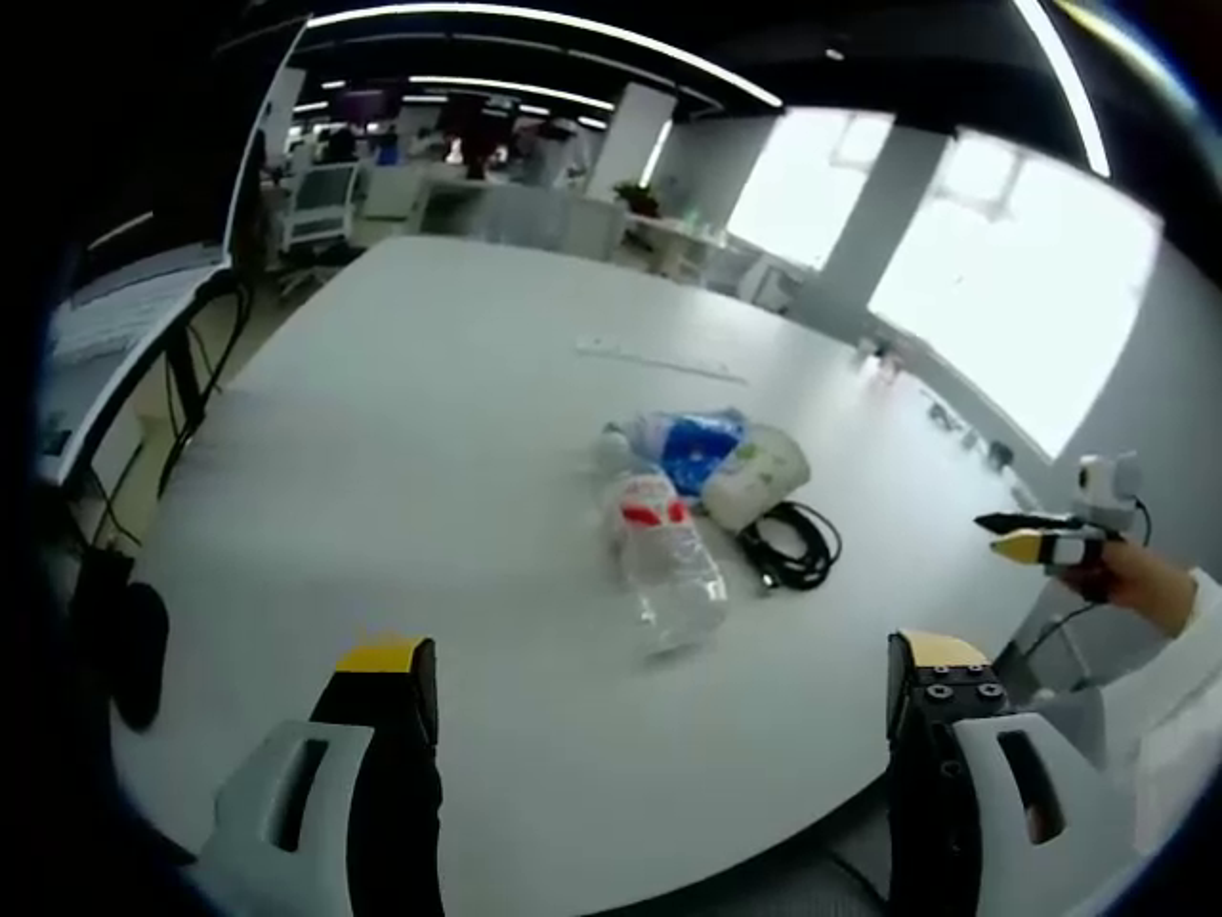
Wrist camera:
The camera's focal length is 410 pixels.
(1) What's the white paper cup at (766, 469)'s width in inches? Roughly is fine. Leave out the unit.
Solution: 2
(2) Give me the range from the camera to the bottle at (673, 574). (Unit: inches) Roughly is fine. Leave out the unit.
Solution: 10
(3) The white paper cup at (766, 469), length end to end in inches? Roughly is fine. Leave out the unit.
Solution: 4
